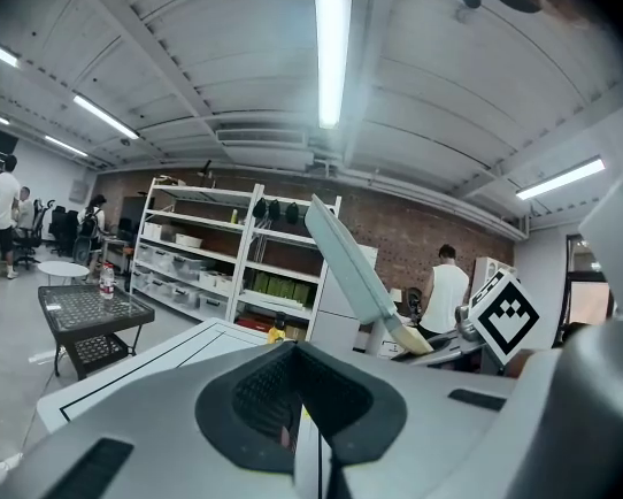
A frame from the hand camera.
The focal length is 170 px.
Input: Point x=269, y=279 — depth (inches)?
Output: That's 85.2 in.
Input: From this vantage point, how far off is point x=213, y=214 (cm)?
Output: Point x=213, y=214 sits about 261.9 cm away.
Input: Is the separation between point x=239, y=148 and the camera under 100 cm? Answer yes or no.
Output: no
